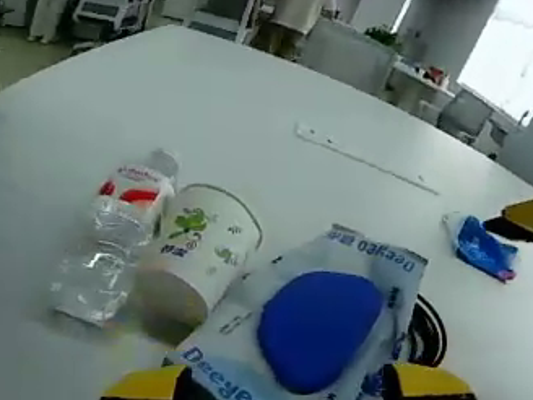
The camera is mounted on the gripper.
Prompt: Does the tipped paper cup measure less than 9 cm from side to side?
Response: yes

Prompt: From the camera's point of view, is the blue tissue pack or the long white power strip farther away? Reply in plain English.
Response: It would be the long white power strip.

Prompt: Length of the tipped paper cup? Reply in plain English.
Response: Probably 9.5 cm.

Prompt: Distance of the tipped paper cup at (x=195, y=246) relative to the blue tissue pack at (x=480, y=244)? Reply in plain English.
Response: It comes to 44.7 cm.

